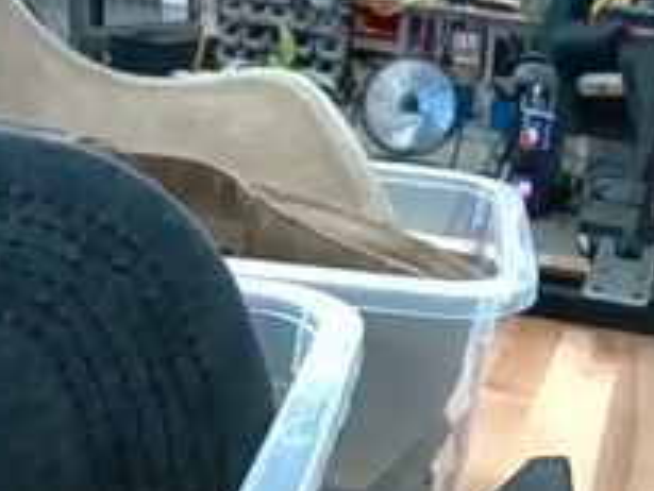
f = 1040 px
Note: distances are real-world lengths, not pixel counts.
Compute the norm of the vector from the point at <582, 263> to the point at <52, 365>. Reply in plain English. I get 557 mm.
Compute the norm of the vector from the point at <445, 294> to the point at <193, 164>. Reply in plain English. I get 140 mm.
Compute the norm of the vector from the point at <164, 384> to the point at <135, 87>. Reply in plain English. I get 242 mm.
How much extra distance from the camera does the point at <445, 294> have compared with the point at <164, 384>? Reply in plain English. The point at <445, 294> is farther by 74 mm.
